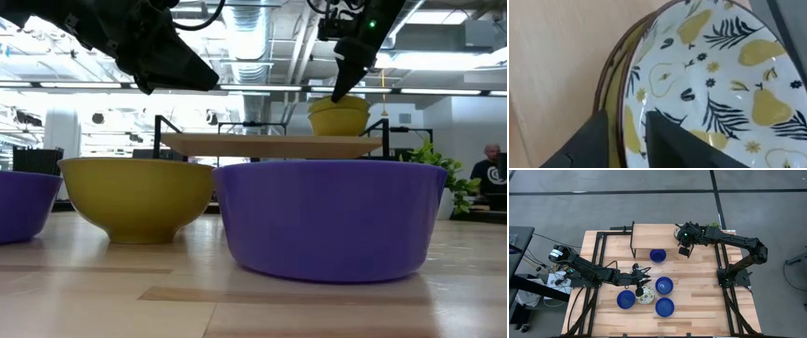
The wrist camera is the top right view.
(1) Is the pear-patterned bowl at (725, 99) at less than 70 millimeters from the camera?
Solution: No.
(2) What distance is pixel (696, 124) from the camera at?
Solution: 168 millimeters.
(3) Give the depth of pixel (552, 53) relative to the camera.
Solution: 163 millimeters.
(4) What's the camera's distance to pixel (742, 67)?
Solution: 170 millimeters.
(5) Checking: how far is pixel (778, 97) from my camera right now?
Solution: 172 millimeters.
